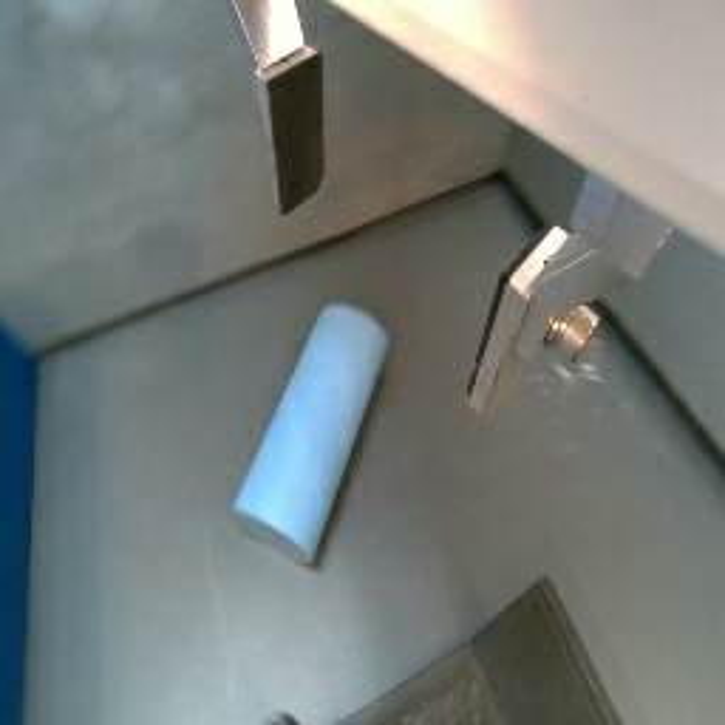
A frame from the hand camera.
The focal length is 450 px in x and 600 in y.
### Is the gap between the camera and the surface at column 525, row 463 smaller than 400 mm?
a: Yes b: No
a: Yes

### What depth does the camera see the surface at column 499, row 630 at?
a: 105 mm b: 302 mm c: 178 mm d: 510 mm
c: 178 mm

### What's the distance to the surface at column 669, row 494 from the camera position?
a: 122 mm b: 68 mm c: 220 mm
c: 220 mm

### Relative to the surface at column 32, row 227, how far back does the surface at column 531, row 219 sit?
a: 10 mm b: 30 mm c: 17 mm d: 52 mm
d: 52 mm

### Work out how far the surface at column 669, row 494 is from the surface at column 525, row 463.
a: 20 mm b: 38 mm c: 70 mm d: 11 mm
c: 70 mm

